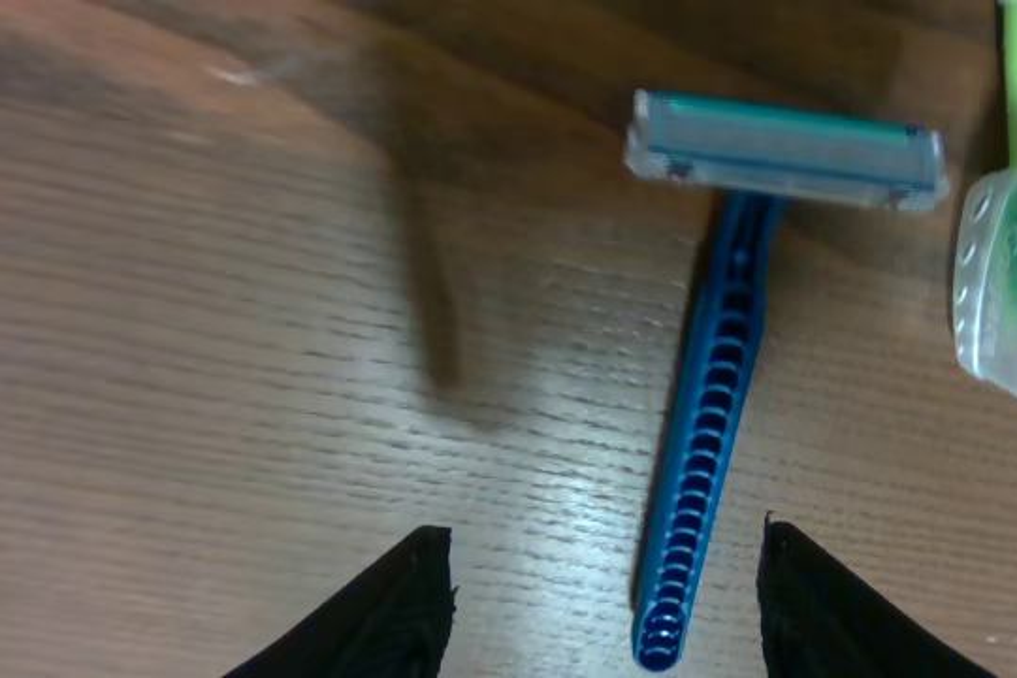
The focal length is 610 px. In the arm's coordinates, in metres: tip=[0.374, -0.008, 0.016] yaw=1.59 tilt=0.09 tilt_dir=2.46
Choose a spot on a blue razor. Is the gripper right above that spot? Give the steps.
Blue razor: pixel (773, 153)
Where the gripper would land: (580, 461)
Error right in the image ≈ 0.025 m
Error up in the image ≈ 0.060 m
Image right, in the arm's axes = (cos(yaw), sin(yaw)) = (cos(1.59), sin(1.59)) = (-0.019, 1.000)
Image up, in the arm's axes = (-sin(yaw), cos(yaw)) = (-1.000, -0.019)
Move = error right · image right + error up · image up = 0.025 · (-0.019, 1.000) + 0.060 · (-1.000, -0.019) = (-0.060, 0.024) m
Goal = tip + move = (0.374, -0.008) + (-0.060, 0.024) = (0.314, 0.016) m
Length of the move = √((-0.060)² + 0.024²) = 0.065 m
Lined up (within 0.02 m)? 0.065 ≥ 0.02, so no
